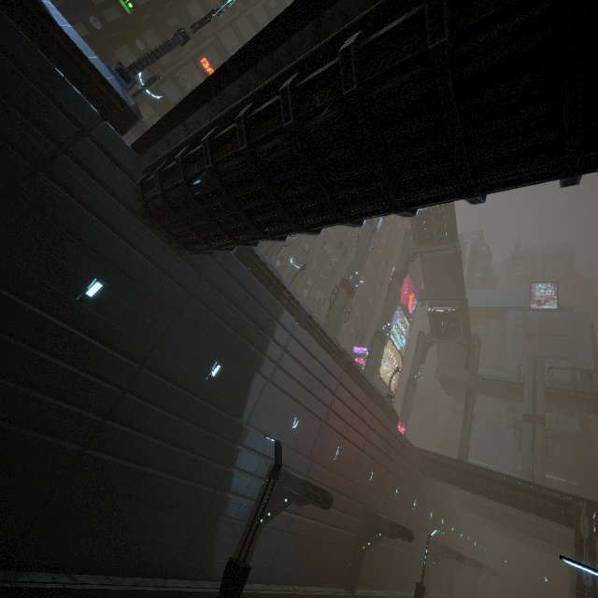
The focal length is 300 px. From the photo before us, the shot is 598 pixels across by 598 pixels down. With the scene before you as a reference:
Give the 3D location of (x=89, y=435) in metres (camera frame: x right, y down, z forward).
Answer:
(-6.58, 4.29, 9.38)

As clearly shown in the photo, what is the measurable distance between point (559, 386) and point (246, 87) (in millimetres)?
50816

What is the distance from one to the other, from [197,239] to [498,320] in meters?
71.7

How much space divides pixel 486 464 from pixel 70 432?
5981cm

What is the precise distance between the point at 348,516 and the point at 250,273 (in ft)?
60.5

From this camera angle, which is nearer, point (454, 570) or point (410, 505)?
point (410, 505)

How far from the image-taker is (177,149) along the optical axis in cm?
905

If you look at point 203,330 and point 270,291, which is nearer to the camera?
point 203,330

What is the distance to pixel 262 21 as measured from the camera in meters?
29.0

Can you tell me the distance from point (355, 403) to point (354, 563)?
10896 mm

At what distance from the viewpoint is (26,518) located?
841 centimetres

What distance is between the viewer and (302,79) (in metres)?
5.80

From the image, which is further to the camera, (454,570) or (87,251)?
(454,570)

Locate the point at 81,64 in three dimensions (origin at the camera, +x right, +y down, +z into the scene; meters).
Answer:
(-7.10, -7.68, 9.77)

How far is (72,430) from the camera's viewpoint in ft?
29.7

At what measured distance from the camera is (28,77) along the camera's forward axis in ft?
27.9

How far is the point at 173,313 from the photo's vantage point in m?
11.7

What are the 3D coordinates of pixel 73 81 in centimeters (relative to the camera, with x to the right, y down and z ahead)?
(-724, -697, 959)

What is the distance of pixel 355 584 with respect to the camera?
20203 millimetres

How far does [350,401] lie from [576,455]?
4485 cm

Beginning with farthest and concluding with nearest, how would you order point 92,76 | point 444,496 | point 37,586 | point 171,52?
1. point 444,496
2. point 171,52
3. point 92,76
4. point 37,586

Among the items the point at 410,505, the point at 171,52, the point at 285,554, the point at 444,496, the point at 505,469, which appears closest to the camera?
the point at 285,554

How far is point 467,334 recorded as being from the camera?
42.3 metres
